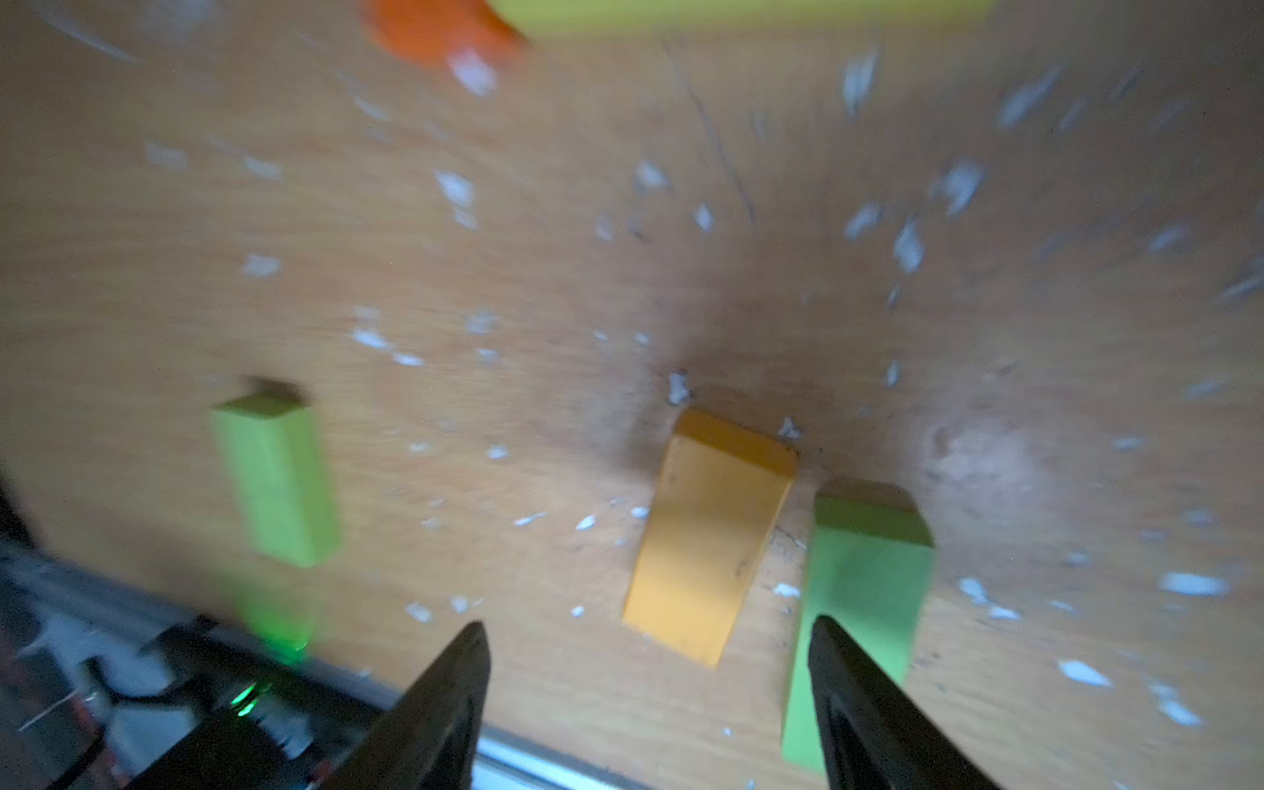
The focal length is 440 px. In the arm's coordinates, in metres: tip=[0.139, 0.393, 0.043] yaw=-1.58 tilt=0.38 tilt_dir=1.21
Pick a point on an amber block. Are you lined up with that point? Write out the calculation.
Amber block: at (711, 541)
Going straight down, the gripper lands at: (668, 578)
Error right in the image: about 0.010 m
Error up in the image: about 0.013 m
Image right, in the arm's axes = (cos(yaw), sin(yaw)) = (cos(-1.58), sin(-1.58)) = (-0.009, -1.000)
Image up, in the arm's axes = (-sin(yaw), cos(yaw)) = (1.000, -0.009)
Move = error right * image right + error up * image up = 0.010 * (-0.009, -1.000) + 0.013 * (1.000, -0.009) = (0.013, -0.010) m
New position = tip + move = (0.139, 0.393) + (0.013, -0.010) = (0.152, 0.383) m
Distance to move = sqrt(0.013^2 + (-0.010)^2) = 0.016 m
Lined up (within 0.02 m)? 0.016 < 0.02, so yes
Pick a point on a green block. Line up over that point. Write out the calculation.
Green block: at (862, 588)
Going straight down, the gripper lands at: (668, 578)
Error right in the image: about 0.043 m
Error up in the image: about 0.008 m, ignoring height (the point only appears below the landing spot because of the viewpoint)
Image right, in the arm's axes = (cos(yaw), sin(yaw)) = (cos(-1.58), sin(-1.58)) = (-0.009, -1.000)
Image up, in the arm's axes = (-sin(yaw), cos(yaw)) = (1.000, -0.009)
Move = error right * image right + error up * image up = 0.043 * (-0.009, -1.000) + 0.008 * (1.000, -0.009) = (0.008, -0.043) m
New position = tip + move = (0.139, 0.393) + (0.008, -0.043) = (0.147, 0.350) m
Distance to move = sqrt(0.008^2 + (-0.043)^2) = 0.044 m
Lined up before the move (within 0.02 m)? 0.044 >= 0.02, so no
